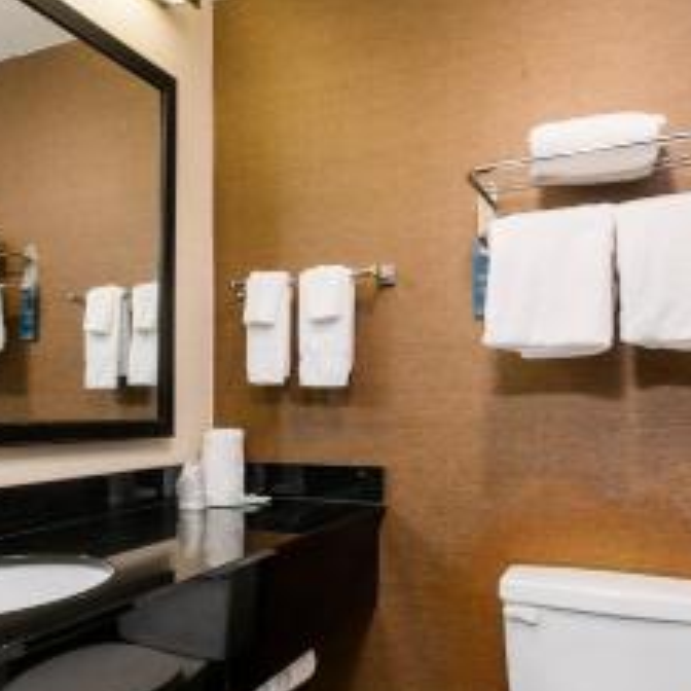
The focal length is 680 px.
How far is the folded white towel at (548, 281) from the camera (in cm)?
148.8
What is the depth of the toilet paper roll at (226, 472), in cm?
179.3
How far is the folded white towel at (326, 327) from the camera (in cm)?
179.8
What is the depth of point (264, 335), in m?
1.879
